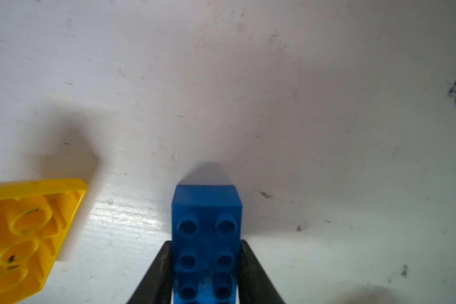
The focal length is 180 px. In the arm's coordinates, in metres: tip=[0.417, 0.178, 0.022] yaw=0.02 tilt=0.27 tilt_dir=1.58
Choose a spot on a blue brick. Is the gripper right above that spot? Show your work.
Blue brick: pixel (207, 208)
Where the gripper would land: (206, 250)
Offset right in the image ≈ 0.001 m
Offset up in the image ≈ 0.028 m
Image right, in the arm's axes = (cos(yaw), sin(yaw)) = (cos(0.02), sin(0.02)) = (1.000, 0.020)
Image up, in the arm's axes = (-sin(yaw), cos(yaw)) = (-0.020, 1.000)
Move = offset right · image right + offset up · image up = 0.001 · (1.000, 0.020) + 0.028 · (-0.020, 1.000) = (0.000, 0.028) m
New position = tip + move = (0.417, 0.178) + (0.000, 0.028) = (0.417, 0.206) m
Length of the move = √(0.000² + 0.028²) = 0.028 m
Lined up (within 0.02 m)? 0.028 ≥ 0.02, so no
